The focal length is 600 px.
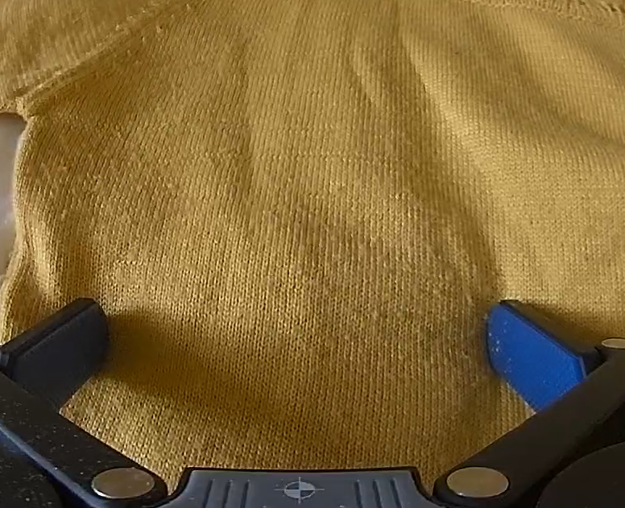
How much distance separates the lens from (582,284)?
0.441ft

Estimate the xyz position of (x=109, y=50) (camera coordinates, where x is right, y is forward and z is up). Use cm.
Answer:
(-6.6, 18.0, 6.5)

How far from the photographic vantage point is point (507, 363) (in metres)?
0.121

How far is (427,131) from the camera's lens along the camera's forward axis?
0.525 feet

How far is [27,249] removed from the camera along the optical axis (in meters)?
0.145

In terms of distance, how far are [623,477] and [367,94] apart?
130 mm

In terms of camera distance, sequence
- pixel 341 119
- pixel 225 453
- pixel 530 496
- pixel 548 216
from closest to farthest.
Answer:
pixel 530 496, pixel 225 453, pixel 548 216, pixel 341 119

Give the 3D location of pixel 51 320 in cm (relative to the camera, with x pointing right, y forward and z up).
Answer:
(-5.4, 11.6, -1.5)

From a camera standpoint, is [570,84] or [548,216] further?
[570,84]

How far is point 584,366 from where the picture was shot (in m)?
0.097

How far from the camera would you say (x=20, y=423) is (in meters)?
0.074

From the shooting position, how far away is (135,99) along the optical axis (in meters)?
0.170

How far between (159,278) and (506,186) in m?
0.090

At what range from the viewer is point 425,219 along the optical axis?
14.7 cm

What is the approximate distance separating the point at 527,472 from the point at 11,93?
0.174 metres

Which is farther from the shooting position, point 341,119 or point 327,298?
point 341,119

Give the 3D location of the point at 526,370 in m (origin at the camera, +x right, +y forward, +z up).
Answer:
(0.042, 0.114, -0.024)

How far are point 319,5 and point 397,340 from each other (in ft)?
0.387

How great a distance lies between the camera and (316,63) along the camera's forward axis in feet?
0.574

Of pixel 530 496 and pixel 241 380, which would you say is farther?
pixel 241 380

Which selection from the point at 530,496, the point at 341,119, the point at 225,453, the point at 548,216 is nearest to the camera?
the point at 530,496

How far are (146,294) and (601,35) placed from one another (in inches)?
6.32

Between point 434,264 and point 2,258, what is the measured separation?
0.367 feet
